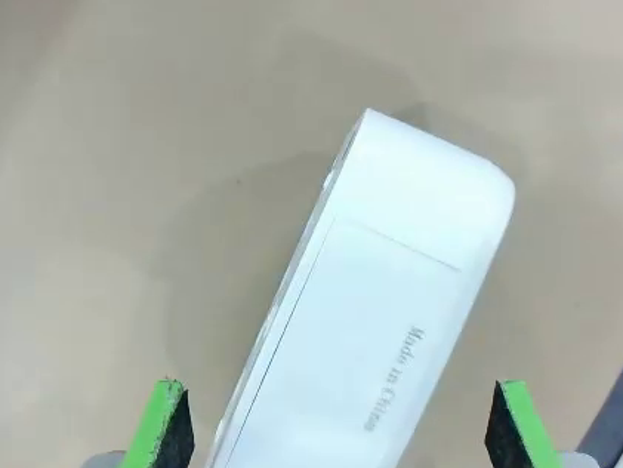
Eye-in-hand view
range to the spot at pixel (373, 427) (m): 0.133
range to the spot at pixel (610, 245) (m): 0.211
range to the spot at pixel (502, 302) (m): 0.208
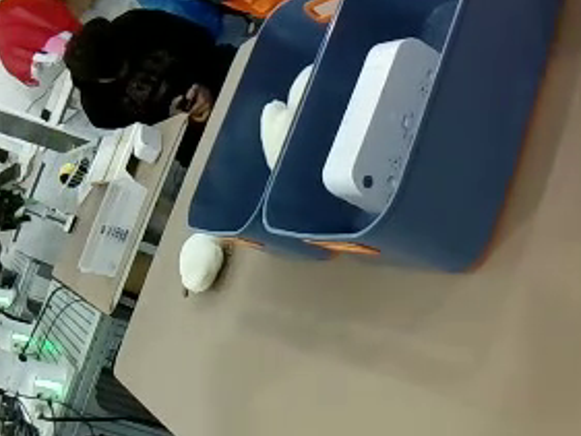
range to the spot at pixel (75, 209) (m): 2.890
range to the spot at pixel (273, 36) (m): 0.855
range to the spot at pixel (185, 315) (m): 0.980
